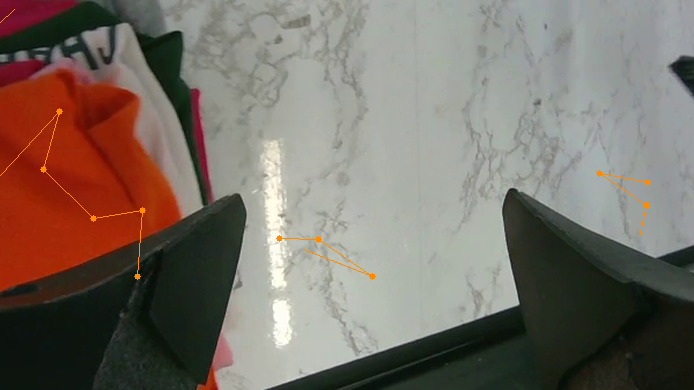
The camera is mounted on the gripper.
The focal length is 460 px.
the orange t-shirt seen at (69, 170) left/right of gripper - Left
